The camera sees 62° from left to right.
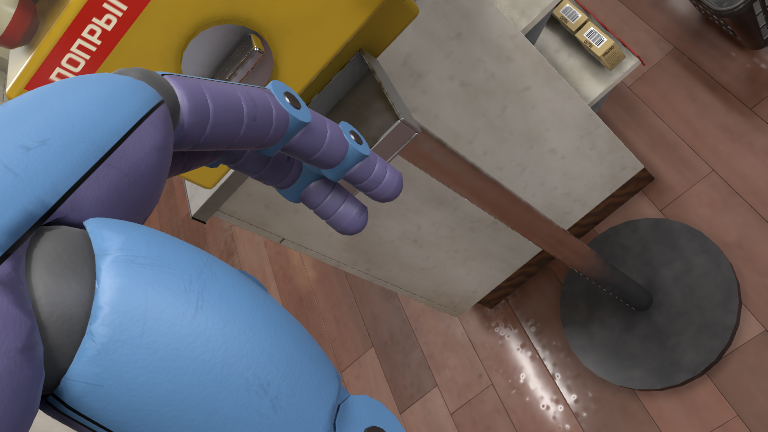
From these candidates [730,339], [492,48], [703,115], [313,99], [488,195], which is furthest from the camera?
[703,115]

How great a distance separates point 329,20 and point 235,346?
1.639 ft

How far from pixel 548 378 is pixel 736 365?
0.398 m

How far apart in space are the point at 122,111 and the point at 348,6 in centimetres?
46.8

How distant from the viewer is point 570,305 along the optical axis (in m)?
1.499

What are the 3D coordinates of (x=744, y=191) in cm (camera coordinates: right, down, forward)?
(76.1, -5.2, 136.0)

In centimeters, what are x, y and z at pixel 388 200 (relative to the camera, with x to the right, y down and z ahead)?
(0.2, -0.5, 22.3)

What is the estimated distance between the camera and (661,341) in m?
1.339

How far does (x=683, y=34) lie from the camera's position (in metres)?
1.581

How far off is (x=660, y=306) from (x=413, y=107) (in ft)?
2.319

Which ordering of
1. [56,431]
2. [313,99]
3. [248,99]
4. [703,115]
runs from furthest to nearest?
1. [56,431]
2. [703,115]
3. [313,99]
4. [248,99]

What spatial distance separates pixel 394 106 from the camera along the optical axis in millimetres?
616

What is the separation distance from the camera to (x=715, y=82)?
4.872 feet

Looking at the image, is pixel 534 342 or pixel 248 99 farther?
pixel 534 342

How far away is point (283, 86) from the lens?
18.6 centimetres

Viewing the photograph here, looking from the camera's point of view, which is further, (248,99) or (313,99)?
(313,99)

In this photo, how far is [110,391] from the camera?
0.265ft

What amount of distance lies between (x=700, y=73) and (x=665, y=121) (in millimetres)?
135

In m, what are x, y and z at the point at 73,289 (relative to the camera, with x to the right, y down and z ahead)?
(-0.039, 0.009, 0.080)

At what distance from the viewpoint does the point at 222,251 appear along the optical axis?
2.572 metres

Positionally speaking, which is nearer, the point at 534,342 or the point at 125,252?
the point at 125,252

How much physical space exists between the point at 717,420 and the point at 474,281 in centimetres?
57.3

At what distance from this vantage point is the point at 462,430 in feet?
5.239
